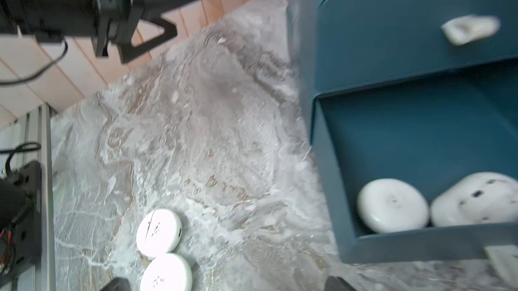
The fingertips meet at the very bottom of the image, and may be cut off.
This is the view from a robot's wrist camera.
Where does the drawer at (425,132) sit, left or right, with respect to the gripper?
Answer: right
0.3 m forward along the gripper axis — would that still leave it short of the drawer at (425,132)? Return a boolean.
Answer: False
